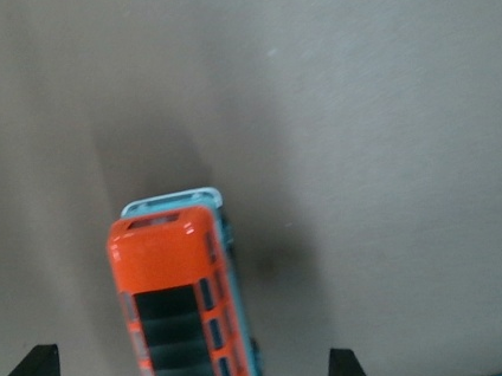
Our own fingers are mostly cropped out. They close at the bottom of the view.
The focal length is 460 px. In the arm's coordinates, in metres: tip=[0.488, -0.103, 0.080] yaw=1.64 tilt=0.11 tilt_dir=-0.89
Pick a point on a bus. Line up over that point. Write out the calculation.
Bus: pixel (188, 331)
Where the gripper would land: (208, 324)
Offset right in the picture: about -0.008 m
Offset up in the picture: about -0.003 m
Picture right, in the arm's axes = (cos(yaw), sin(yaw)) = (cos(1.64), sin(1.64)) = (-0.069, 0.998)
Picture up, in the arm's axes = (-sin(yaw), cos(yaw)) = (-0.998, -0.069)
Move = offset right * picture right + offset up * picture up = -0.008 * (-0.069, 0.998) + (-0.003) * (-0.998, -0.069) = (0.004, -0.008) m
Goal = tip + move = (0.488, -0.103) + (0.004, -0.008) = (0.492, -0.111) m
Distance to move = sqrt(0.004^2 + (-0.008)^2) = 0.009 m
Lined up to begin with (within 0.02 m)? 0.009 < 0.02, so yes
